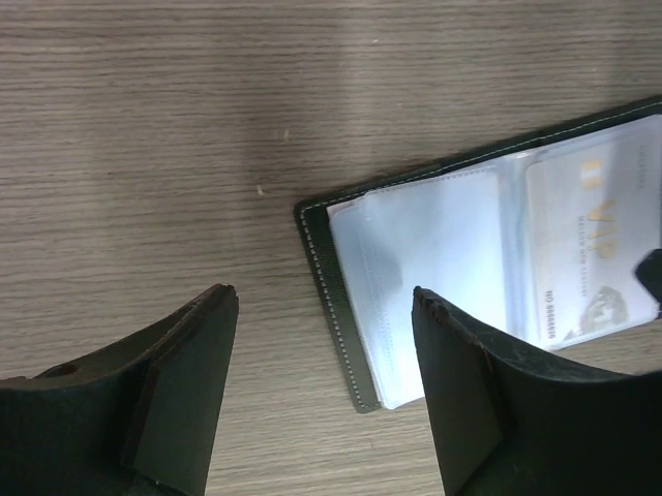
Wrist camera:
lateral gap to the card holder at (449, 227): 0.050 m right
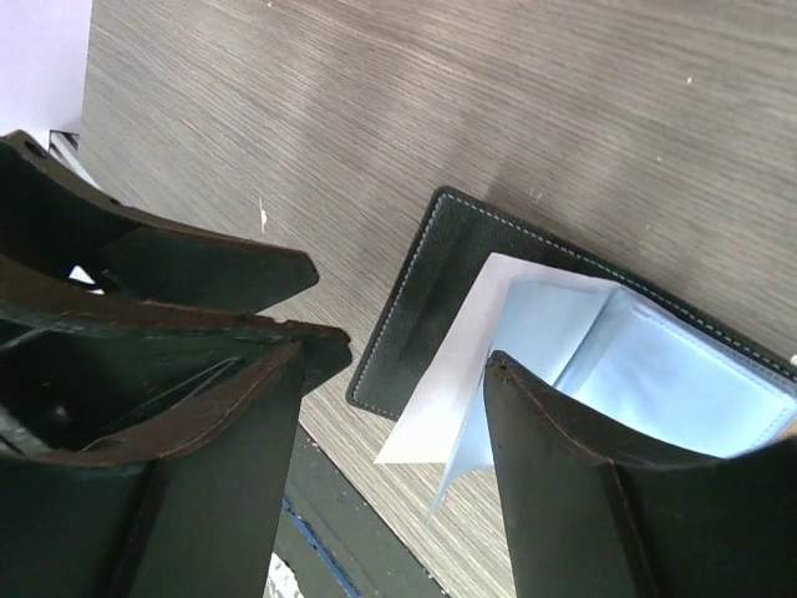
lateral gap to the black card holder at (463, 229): 0.026 m right
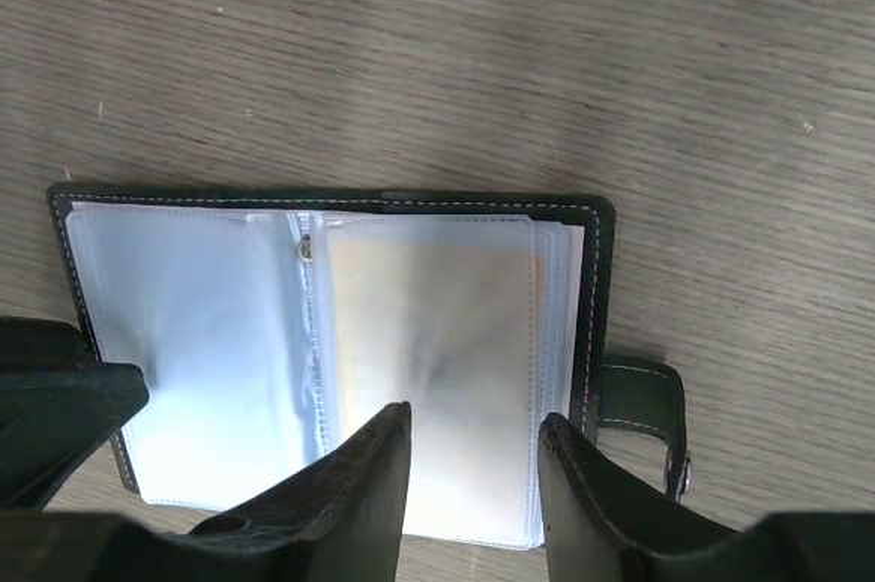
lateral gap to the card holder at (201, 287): 0.075 m left
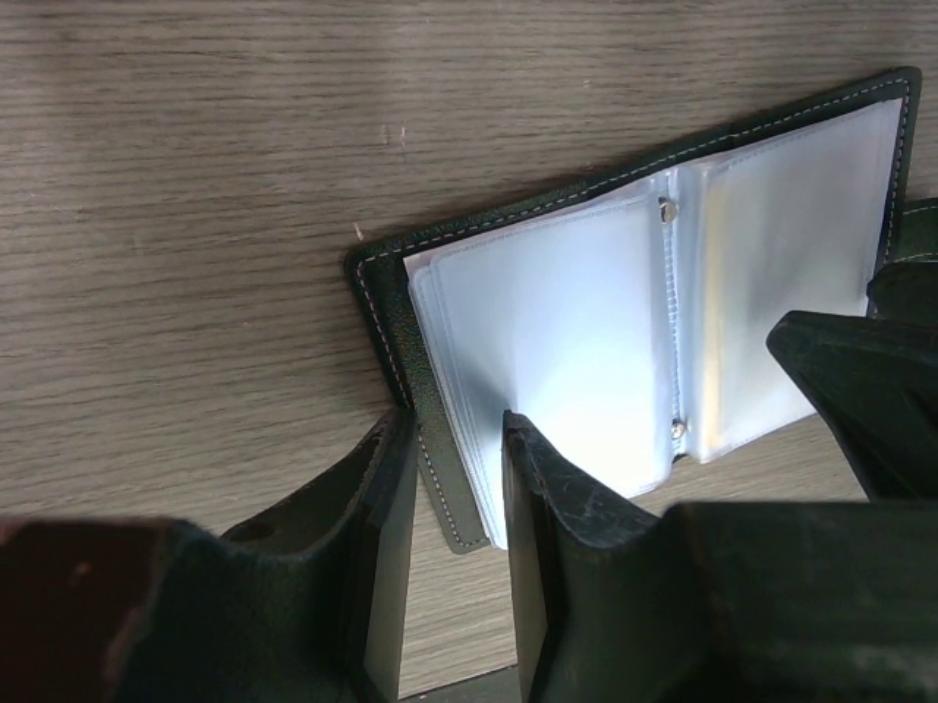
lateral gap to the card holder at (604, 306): 0.038 m right
